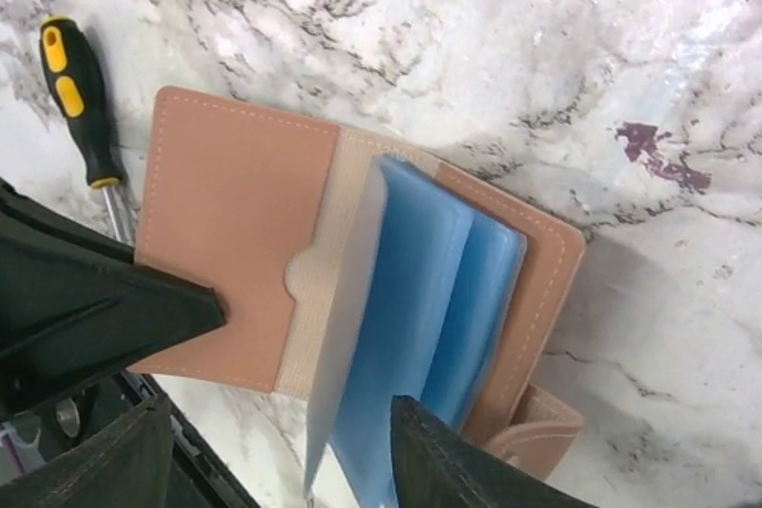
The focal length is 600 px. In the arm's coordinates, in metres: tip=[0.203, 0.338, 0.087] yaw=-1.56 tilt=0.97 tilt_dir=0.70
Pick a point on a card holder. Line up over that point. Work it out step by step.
Card holder: pixel (255, 188)
Going straight down, the gripper lands at: (368, 380)
Gap right in the image ≈ -0.048 m
Gap up in the image ≈ 0.057 m
Image right, in the arm's axes = (cos(yaw), sin(yaw)) = (cos(-1.56), sin(-1.56)) = (0.011, -1.000)
Image up, in the arm's axes = (-sin(yaw), cos(yaw)) = (1.000, 0.011)
Move = gap right × image right + gap up × image up = -0.048 × (0.011, -1.000) + 0.057 × (1.000, 0.011) = (0.056, 0.049) m
New position = tip + move = (0.203, 0.338) + (0.056, 0.049) = (0.259, 0.387) m
Distance to move = √(0.056² + 0.049²) = 0.074 m
Lined up before the move (within 0.02 m)? 0.074 ≥ 0.02, so no
